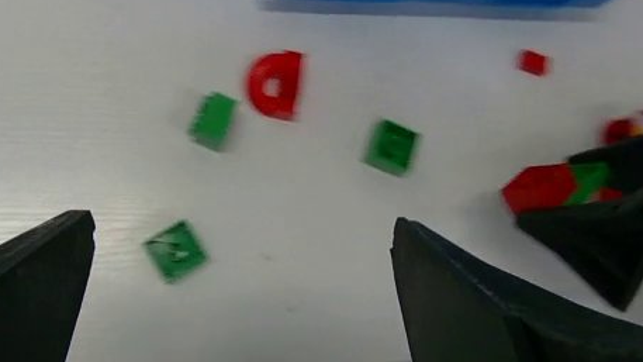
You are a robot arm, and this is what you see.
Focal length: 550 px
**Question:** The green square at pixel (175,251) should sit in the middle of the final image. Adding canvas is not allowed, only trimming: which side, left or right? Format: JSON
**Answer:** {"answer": "right"}

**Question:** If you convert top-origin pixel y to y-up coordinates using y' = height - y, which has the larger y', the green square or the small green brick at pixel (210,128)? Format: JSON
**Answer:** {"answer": "the small green brick"}

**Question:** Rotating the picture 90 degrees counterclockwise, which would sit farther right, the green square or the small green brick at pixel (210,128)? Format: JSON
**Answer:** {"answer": "the green square"}

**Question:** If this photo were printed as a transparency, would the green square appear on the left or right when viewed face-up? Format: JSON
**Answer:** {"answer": "left"}

